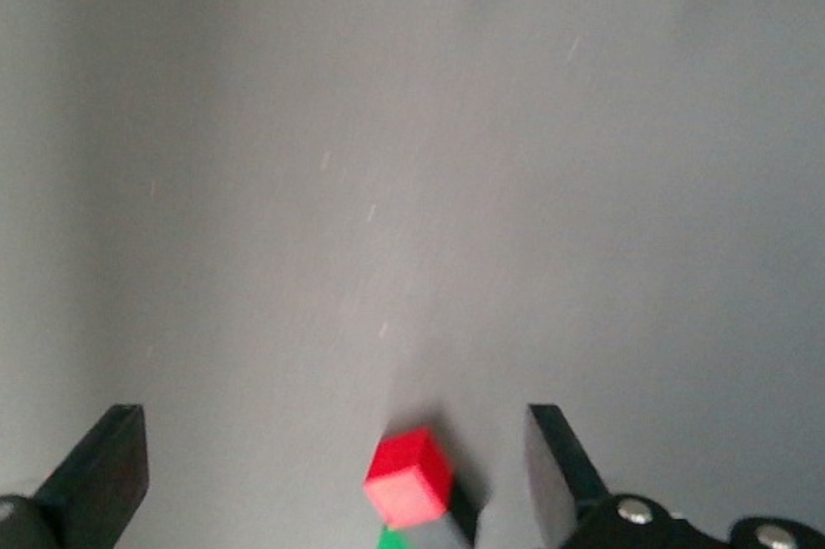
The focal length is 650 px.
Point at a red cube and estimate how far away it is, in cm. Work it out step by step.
Position in the image: (411, 474)
Edges: (388, 439), (429, 521)
Span in the image = √((429 − 388)² + (521 − 439)²) = 92 px
Actual span ≈ 5.0 cm
Distance from the camera = focal length × actual span ÷ span in the image = 650 × 5.0 ÷ 92 = 35.3 cm
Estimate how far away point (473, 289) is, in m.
0.34
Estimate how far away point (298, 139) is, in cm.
33.8
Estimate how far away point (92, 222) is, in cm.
38.8
